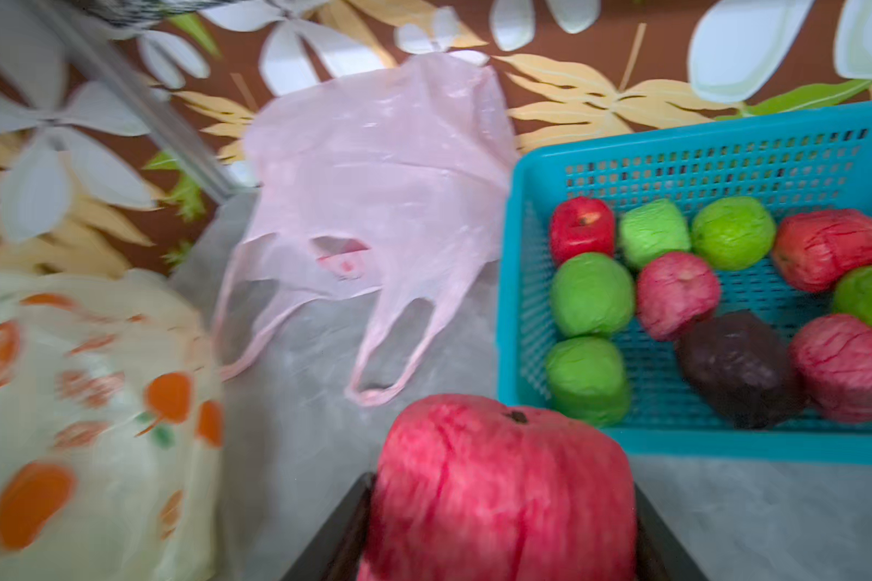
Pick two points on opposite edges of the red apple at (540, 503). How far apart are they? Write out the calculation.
Real size ≈ 5.2 cm
Opposite edges: (372, 503), (635, 503)
Size in the image = 635 − 372 = 263 px
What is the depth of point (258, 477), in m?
0.359
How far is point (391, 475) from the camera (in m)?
0.074
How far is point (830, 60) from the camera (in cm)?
31.8
